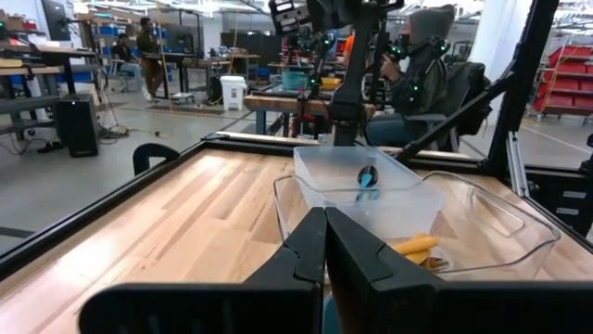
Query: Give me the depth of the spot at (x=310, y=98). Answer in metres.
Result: Roughly 1.865 metres.
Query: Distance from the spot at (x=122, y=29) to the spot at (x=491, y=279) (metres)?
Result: Close to 5.970 metres.
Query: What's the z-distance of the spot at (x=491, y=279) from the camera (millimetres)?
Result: Roughly 371 millimetres from the viewpoint.
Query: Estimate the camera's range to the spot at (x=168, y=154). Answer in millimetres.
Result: 660 millimetres.
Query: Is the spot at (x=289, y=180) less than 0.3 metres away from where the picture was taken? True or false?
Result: false
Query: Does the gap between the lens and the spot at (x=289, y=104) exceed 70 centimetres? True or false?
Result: true
